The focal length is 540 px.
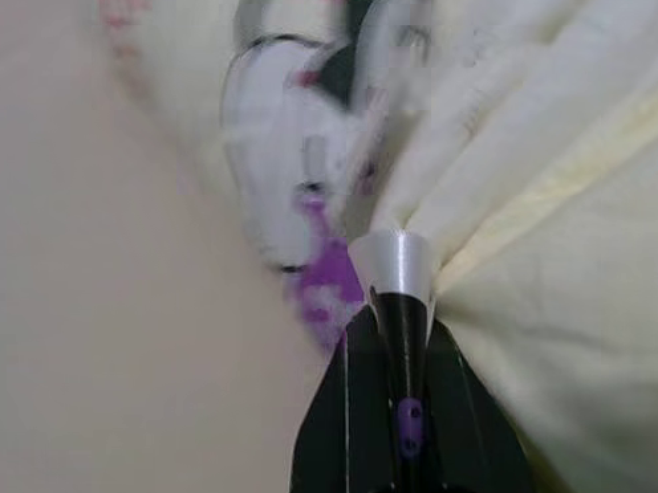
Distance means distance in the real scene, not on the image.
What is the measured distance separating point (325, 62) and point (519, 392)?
0.414ft

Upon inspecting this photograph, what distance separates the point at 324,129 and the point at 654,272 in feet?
0.35

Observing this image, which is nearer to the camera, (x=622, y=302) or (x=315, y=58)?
(x=622, y=302)

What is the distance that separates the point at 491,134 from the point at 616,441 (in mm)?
62

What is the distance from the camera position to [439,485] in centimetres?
6.7

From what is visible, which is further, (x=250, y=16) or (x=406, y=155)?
(x=250, y=16)

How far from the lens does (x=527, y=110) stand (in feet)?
0.35

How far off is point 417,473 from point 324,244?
0.278 ft

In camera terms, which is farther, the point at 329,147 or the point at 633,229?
the point at 329,147

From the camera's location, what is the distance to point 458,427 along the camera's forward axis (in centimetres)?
7.3

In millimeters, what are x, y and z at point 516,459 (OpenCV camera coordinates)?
(25, 28, 70)

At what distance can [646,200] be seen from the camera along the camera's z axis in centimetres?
8.3

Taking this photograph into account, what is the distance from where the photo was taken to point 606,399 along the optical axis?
0.07 metres

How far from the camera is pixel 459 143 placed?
0.11 m

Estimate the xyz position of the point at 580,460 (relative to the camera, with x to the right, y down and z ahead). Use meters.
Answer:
(0.037, 0.032, 0.078)

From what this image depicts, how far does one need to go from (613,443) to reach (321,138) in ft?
0.37

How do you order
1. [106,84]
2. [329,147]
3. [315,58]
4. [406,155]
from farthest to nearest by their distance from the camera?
1. [106,84]
2. [315,58]
3. [329,147]
4. [406,155]

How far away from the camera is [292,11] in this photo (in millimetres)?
194

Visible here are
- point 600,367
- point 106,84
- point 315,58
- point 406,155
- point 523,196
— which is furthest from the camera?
point 106,84

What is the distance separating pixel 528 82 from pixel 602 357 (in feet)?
0.20

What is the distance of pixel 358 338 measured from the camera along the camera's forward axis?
8.8 cm

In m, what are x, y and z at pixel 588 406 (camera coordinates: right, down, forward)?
(0.038, 0.023, 0.077)

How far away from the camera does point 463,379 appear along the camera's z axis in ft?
0.26
